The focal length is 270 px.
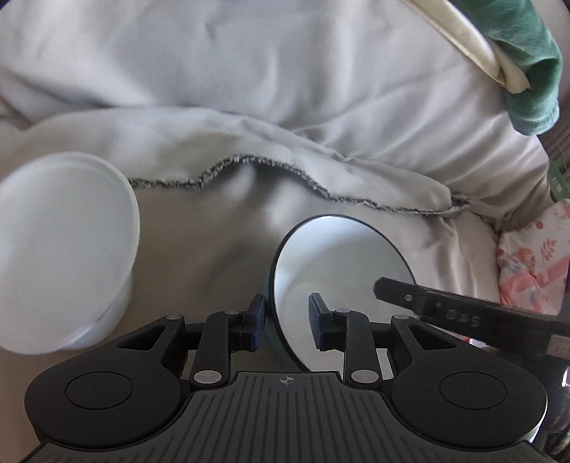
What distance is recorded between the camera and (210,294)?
210 mm

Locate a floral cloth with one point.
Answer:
(530,263)

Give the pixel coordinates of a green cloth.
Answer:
(527, 71)

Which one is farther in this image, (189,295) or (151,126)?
(151,126)

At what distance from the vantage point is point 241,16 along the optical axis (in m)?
0.207

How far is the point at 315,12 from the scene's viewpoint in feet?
0.694

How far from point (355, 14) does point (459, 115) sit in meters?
0.247

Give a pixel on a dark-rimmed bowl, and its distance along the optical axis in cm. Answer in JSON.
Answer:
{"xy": [341, 270], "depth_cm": 20.2}

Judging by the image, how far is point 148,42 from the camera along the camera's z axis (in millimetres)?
205

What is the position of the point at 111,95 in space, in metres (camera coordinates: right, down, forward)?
(-0.208, -0.165, 0.231)

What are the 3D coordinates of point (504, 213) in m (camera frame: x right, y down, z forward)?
(0.569, -0.058, 0.527)

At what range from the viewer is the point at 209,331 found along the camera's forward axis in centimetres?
8.4

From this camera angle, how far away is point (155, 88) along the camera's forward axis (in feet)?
0.832

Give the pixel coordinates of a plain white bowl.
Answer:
[60,249]

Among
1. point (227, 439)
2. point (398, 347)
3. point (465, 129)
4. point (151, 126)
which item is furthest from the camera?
point (465, 129)

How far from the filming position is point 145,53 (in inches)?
8.45

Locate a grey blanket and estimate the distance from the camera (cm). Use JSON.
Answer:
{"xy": [285, 89], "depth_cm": 28.9}

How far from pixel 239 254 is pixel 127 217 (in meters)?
0.112

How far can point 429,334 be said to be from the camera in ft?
0.258

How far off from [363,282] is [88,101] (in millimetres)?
358

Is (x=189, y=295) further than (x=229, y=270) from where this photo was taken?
No

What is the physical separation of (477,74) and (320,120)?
0.277 meters
